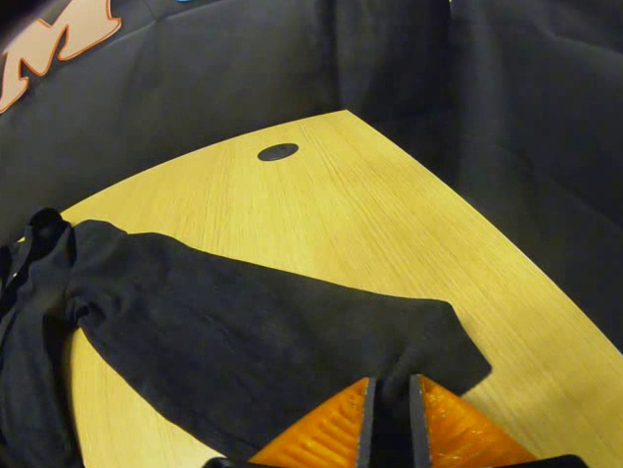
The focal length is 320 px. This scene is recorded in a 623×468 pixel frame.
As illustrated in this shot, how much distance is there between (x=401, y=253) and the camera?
21.7 centimetres

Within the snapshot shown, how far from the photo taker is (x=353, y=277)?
0.207 metres

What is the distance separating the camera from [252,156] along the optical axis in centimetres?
40.7

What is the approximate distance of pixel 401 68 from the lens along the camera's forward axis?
483 millimetres

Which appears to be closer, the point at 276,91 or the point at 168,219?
the point at 168,219

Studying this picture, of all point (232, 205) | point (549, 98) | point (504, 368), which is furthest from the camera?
point (549, 98)

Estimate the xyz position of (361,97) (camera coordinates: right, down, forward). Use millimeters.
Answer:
(72, -269, 510)

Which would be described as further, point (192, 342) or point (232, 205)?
point (232, 205)

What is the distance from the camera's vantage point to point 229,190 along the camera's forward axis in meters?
0.342

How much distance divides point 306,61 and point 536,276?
0.456m

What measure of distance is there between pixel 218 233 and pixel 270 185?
0.276 ft

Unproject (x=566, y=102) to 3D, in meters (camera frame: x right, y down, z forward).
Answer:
(0.401, -0.283, 0.381)

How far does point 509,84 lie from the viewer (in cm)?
46.6

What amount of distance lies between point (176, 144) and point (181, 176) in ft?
0.369

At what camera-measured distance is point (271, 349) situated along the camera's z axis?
169 mm

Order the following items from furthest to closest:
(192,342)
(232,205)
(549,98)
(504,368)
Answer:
(549,98)
(232,205)
(192,342)
(504,368)

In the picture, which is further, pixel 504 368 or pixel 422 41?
pixel 422 41

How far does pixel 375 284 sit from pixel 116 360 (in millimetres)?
190

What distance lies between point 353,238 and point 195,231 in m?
0.151

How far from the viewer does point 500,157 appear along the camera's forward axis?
55.6 centimetres

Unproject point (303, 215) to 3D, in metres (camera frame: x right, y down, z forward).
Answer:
(-0.007, -0.018, 0.276)

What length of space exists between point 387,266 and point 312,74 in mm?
397

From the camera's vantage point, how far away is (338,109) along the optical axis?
20.34 inches
